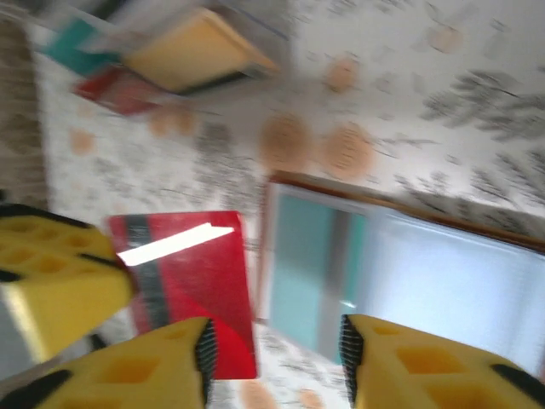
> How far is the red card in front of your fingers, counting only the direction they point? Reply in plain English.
37 millimeters from the fingertips.
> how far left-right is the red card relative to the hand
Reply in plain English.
It's 33 millimeters left.
